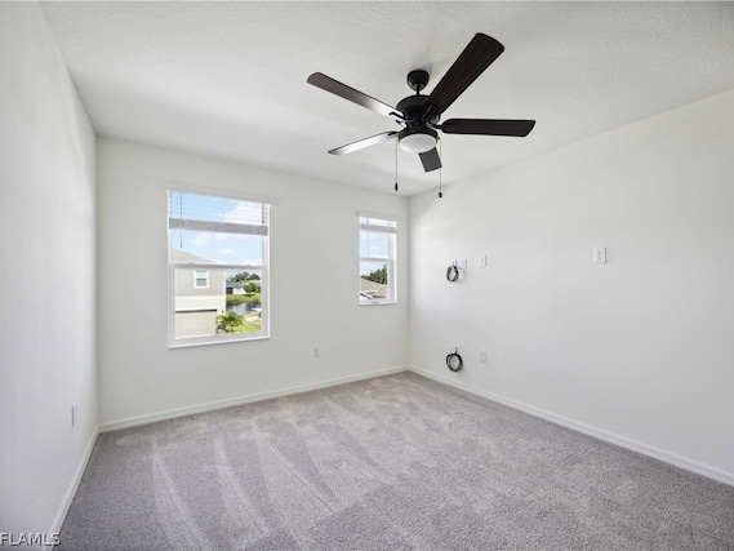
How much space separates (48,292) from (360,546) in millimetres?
1943

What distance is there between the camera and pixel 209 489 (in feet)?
6.85

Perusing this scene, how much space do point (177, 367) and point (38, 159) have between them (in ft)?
7.09

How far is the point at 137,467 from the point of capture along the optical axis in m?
2.33

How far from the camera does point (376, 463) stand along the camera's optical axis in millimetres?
2336

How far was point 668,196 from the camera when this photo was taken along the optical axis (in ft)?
7.49

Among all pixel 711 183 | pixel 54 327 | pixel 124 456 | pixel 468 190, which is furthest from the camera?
pixel 468 190

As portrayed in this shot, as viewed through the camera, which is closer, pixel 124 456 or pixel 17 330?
pixel 17 330

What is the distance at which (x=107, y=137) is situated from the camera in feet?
9.58

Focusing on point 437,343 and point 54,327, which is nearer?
point 54,327

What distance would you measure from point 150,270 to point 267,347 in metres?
1.33

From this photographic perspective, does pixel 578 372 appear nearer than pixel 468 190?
Yes

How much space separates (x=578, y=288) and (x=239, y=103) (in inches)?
119

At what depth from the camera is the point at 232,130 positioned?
275cm

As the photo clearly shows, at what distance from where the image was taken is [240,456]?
2474mm

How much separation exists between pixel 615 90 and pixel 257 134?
2.59m

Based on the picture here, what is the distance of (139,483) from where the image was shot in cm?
216

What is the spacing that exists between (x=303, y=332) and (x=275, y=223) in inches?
49.7

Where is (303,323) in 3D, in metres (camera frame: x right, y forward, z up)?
(-0.72, 3.91, -0.55)

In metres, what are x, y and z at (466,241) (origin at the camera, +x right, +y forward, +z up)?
(1.17, 3.85, 0.39)

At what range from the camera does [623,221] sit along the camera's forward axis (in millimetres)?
2526

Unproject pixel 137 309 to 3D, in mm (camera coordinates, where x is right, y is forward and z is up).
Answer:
(-2008, 3047, -294)

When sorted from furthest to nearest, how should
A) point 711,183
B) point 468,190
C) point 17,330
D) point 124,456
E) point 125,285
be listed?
point 468,190 → point 125,285 → point 124,456 → point 711,183 → point 17,330
